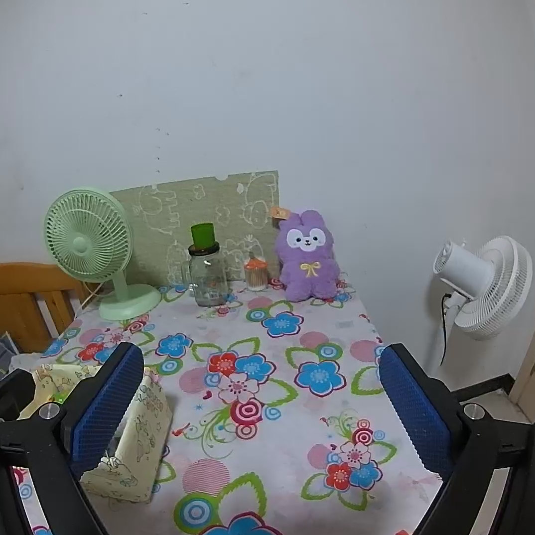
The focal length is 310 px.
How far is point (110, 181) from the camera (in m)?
0.754
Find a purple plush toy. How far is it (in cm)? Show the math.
Location: (311, 271)
Opposite edges: (281, 260), (332, 252)
Apparent span = sqrt((332 - 281)**2 + (260 - 252)**2) = 52 px
Physical span ~ 12.2 cm
Distance from the camera = focal length * physical span / apparent span = 310 * 12.2 / 52 = 72.7 cm
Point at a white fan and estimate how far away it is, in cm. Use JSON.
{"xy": [491, 282], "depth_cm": 62.0}
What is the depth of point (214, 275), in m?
0.700
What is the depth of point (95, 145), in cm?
71.5
